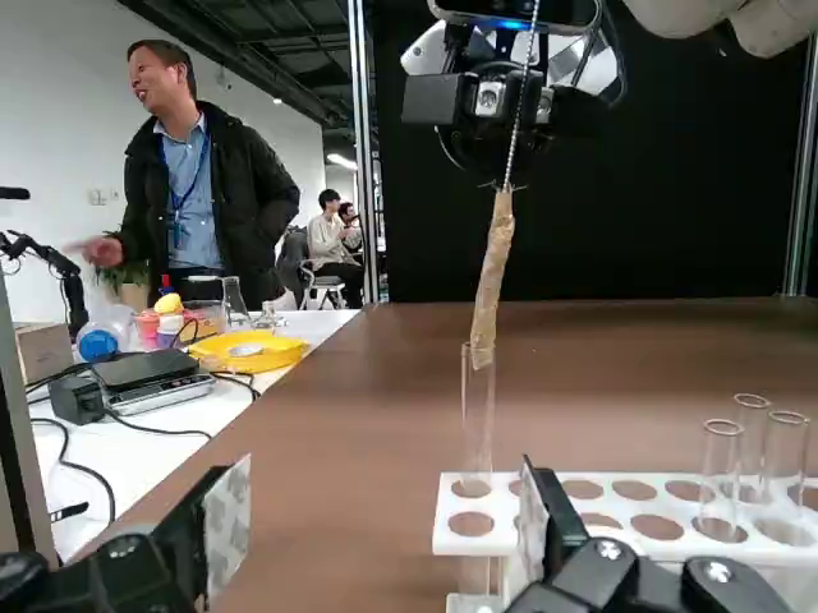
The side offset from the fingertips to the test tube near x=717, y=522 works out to 6.0 in to the right.
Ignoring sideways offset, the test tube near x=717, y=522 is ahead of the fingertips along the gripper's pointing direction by 2.9 in.
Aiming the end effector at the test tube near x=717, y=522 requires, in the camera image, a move down.
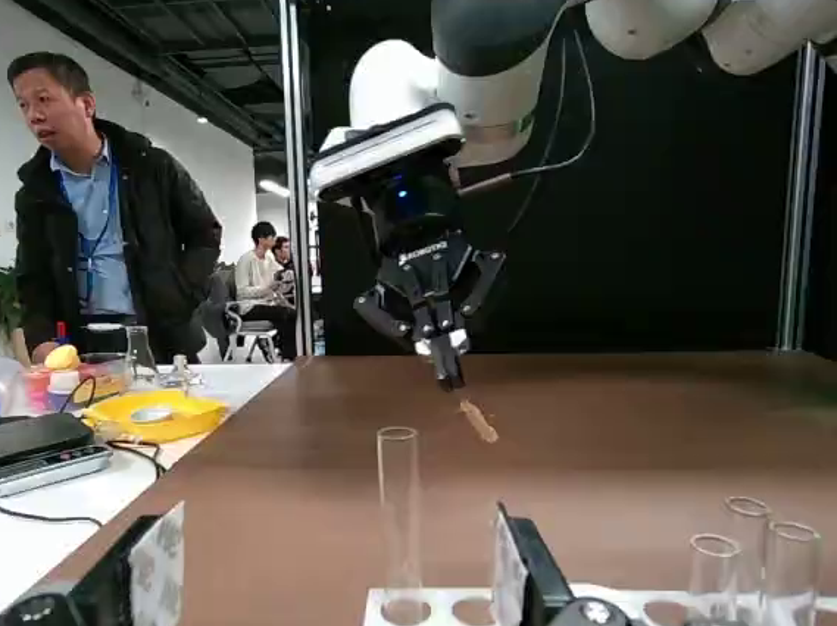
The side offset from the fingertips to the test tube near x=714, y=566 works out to 5.1 in to the right.
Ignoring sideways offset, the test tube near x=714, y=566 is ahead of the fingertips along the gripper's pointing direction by 1.7 in.
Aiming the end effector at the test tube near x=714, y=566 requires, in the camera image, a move down.
